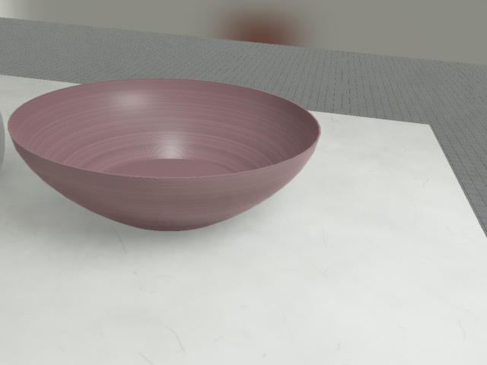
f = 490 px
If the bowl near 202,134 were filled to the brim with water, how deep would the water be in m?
about 0.070 metres
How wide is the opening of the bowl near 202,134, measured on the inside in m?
about 0.251 metres
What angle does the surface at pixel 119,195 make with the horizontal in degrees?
about 65 degrees
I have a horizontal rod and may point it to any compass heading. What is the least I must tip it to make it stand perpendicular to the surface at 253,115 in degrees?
about 32 degrees
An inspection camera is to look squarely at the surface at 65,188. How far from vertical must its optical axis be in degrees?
about 60 degrees
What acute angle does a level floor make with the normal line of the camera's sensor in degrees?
about 25 degrees
